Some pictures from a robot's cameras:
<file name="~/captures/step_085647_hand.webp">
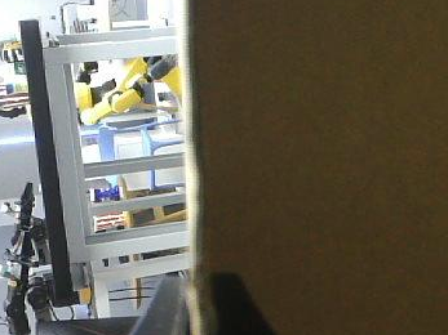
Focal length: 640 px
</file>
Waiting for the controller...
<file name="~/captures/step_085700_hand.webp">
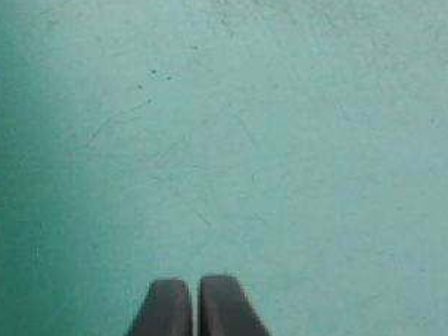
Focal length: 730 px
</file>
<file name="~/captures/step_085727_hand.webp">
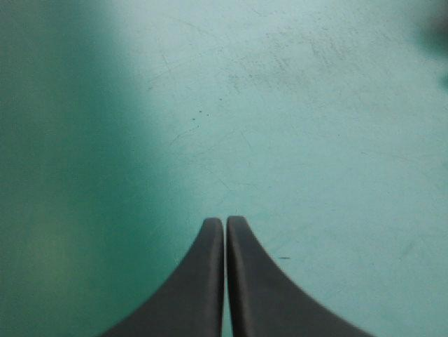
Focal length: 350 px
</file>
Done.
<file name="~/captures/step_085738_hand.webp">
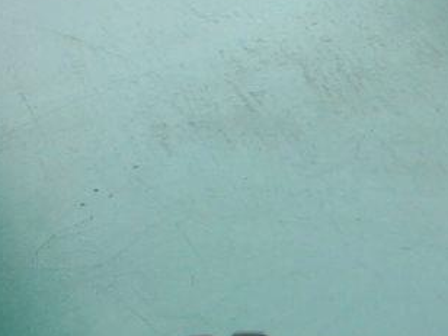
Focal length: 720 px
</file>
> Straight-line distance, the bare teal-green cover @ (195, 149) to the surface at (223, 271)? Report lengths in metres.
The surface at (223, 271) lies at a distance from the bare teal-green cover @ (195, 149) of about 0.10 m.
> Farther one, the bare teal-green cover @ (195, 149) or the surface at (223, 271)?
Between the bare teal-green cover @ (195, 149) and the surface at (223, 271), the greater distance from the camera belongs to the bare teal-green cover @ (195, 149).
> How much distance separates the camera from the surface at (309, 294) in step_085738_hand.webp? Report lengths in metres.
The surface at (309, 294) in step_085738_hand.webp has a depth from the camera of 0.36 m.
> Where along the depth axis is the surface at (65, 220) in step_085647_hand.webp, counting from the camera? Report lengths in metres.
The surface at (65, 220) in step_085647_hand.webp is at a depth of 2.01 m.
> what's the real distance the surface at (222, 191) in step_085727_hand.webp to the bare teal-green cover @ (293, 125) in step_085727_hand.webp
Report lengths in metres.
The vector from the surface at (222, 191) in step_085727_hand.webp to the bare teal-green cover @ (293, 125) in step_085727_hand.webp has a length of 0.11 m.
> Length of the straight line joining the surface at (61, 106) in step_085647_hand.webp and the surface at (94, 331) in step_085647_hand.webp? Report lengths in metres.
The 3D distance between the surface at (61, 106) in step_085647_hand.webp and the surface at (94, 331) in step_085647_hand.webp comes to 0.75 m.
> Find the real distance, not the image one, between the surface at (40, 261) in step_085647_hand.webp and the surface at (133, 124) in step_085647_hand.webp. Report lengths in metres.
The surface at (40, 261) in step_085647_hand.webp and the surface at (133, 124) in step_085647_hand.webp sit about 2.82 m from each other.
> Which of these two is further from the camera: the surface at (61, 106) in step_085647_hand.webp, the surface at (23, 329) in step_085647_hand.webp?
Of the surface at (61, 106) in step_085647_hand.webp and the surface at (23, 329) in step_085647_hand.webp, the camera is farther from the surface at (23, 329) in step_085647_hand.webp.
